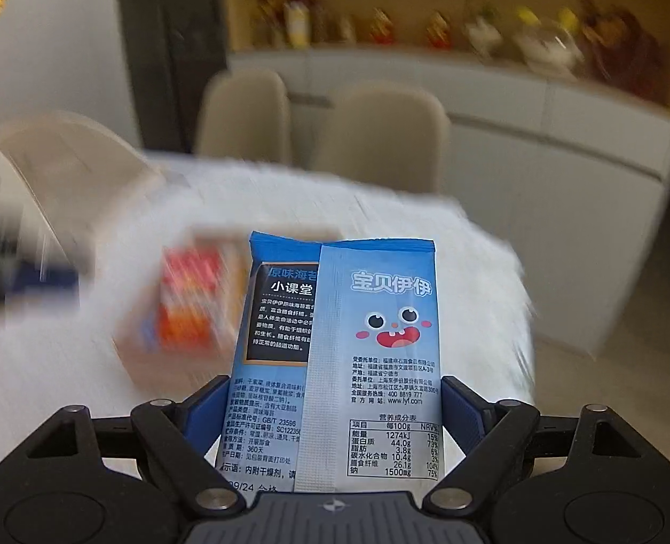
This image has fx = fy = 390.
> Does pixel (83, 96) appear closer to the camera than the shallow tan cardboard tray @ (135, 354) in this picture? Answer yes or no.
no
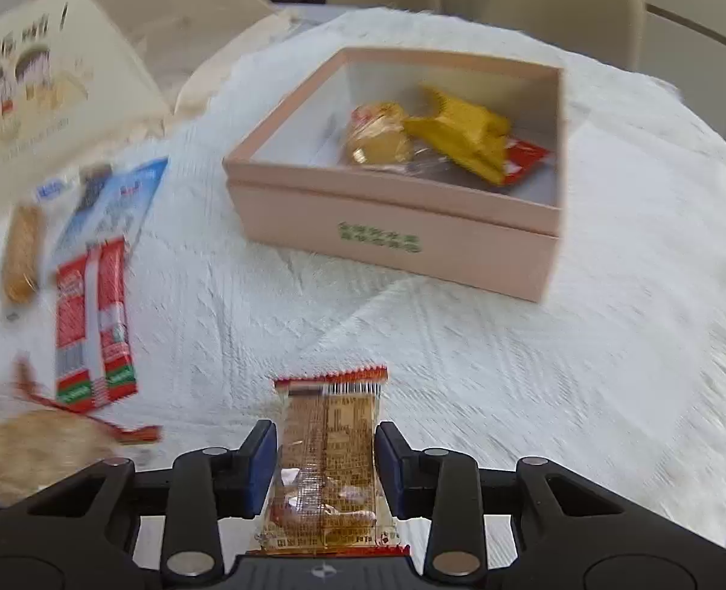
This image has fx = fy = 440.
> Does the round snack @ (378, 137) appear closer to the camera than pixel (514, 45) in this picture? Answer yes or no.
yes
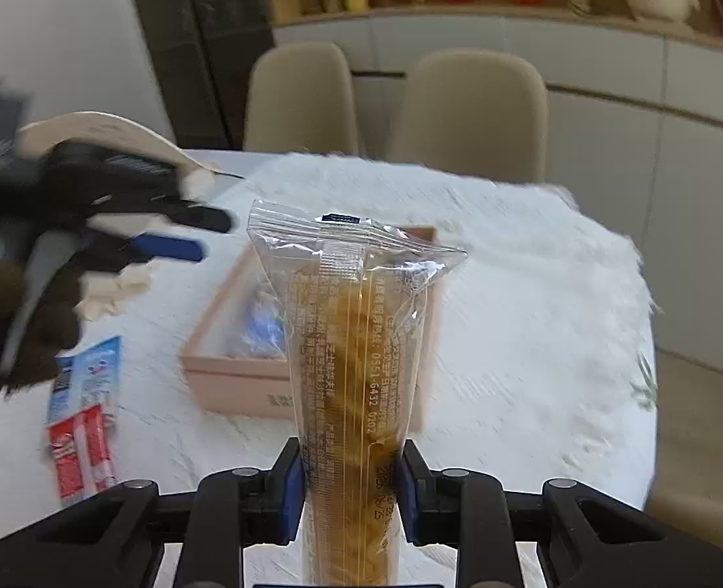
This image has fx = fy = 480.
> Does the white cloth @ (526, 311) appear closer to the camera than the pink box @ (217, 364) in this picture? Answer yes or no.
no
